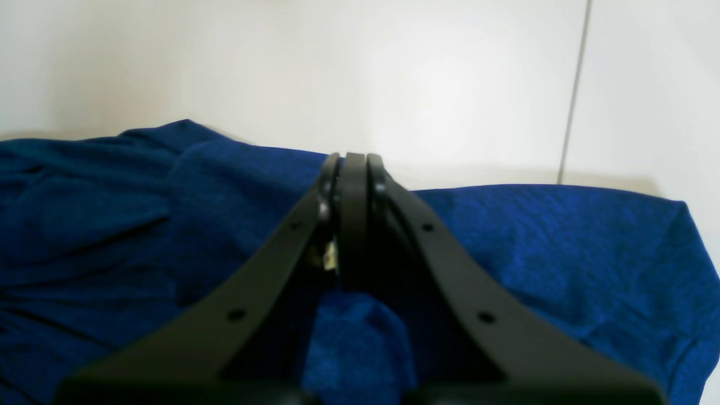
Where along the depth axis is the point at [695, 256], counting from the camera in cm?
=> 13.9
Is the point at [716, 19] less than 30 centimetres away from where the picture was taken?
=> yes
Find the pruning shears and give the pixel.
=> not in this picture
